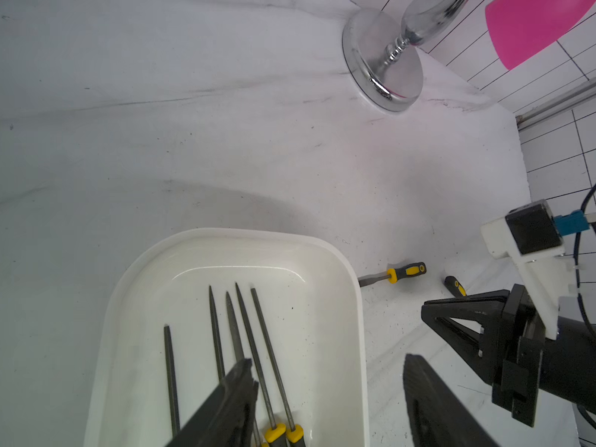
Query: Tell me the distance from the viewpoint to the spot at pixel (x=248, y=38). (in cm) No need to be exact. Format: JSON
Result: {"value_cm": 29}
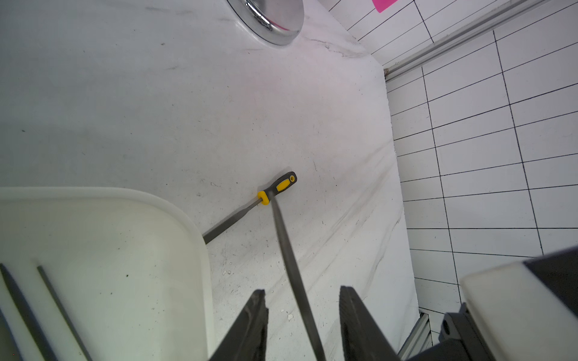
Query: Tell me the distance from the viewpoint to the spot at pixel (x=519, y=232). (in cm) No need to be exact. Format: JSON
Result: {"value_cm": 49}
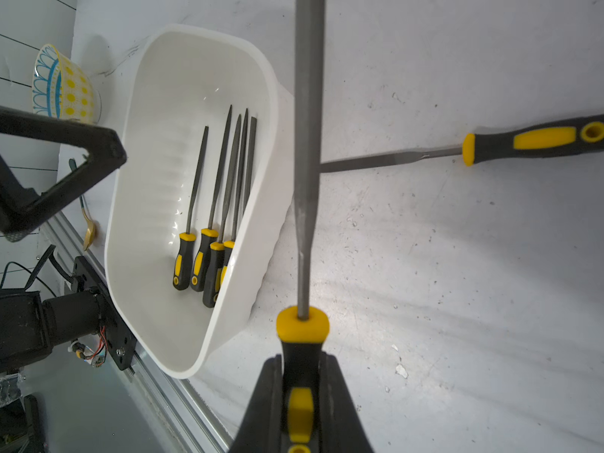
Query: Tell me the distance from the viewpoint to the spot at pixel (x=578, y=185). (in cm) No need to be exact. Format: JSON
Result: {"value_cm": 14}
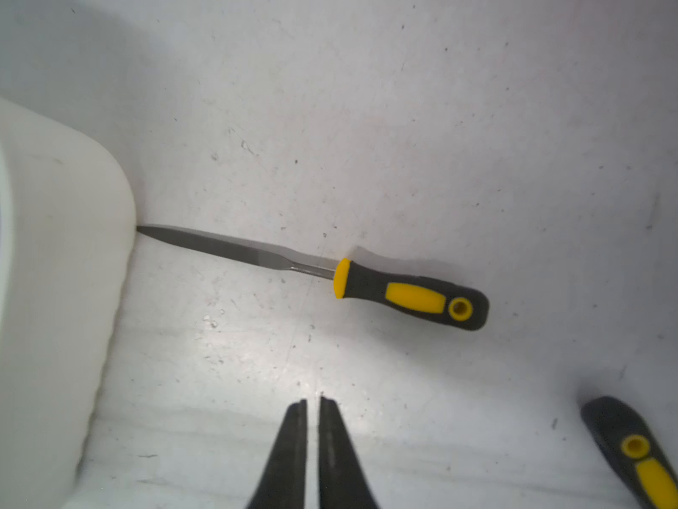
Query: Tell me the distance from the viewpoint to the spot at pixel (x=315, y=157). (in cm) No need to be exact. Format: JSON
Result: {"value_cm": 13}
